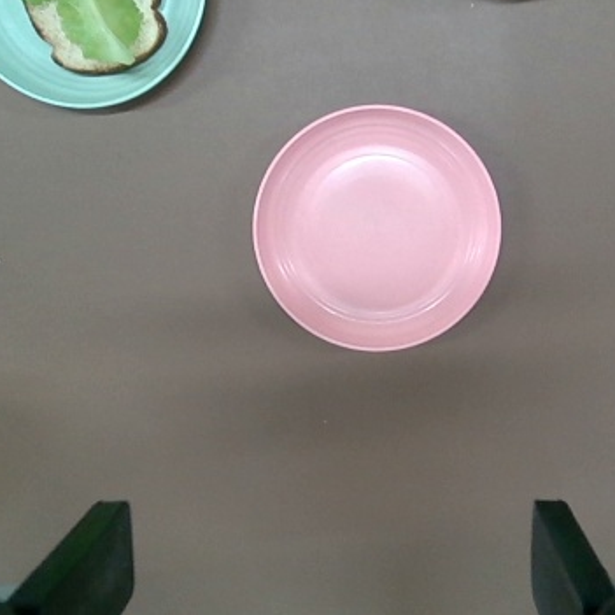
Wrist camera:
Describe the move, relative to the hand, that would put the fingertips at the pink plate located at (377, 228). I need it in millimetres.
right 10 mm / up 53 mm / forward 401 mm
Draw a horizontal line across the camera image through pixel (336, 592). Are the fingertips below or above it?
above
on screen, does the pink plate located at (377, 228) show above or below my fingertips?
above
